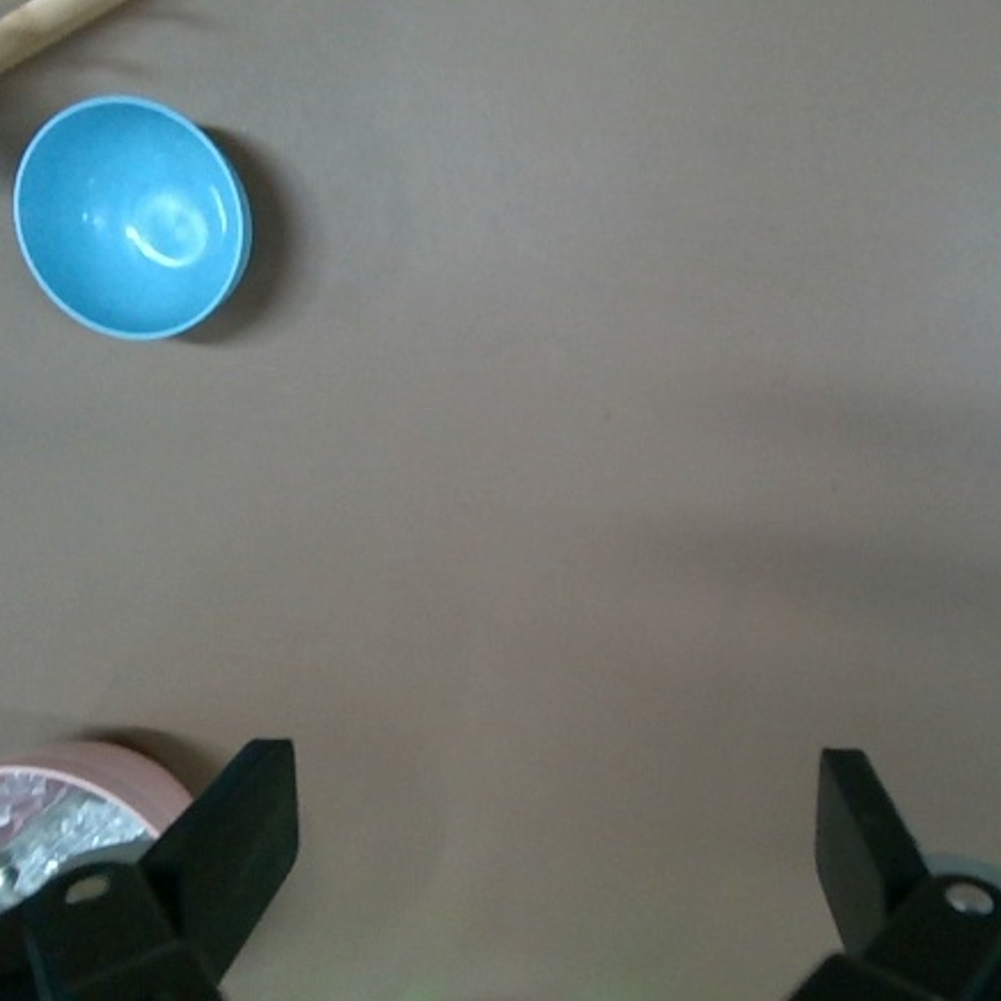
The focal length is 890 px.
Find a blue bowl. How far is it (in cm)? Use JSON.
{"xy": [131, 209], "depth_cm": 54.0}
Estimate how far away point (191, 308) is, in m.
0.54
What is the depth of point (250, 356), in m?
0.57
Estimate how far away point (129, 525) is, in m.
0.60
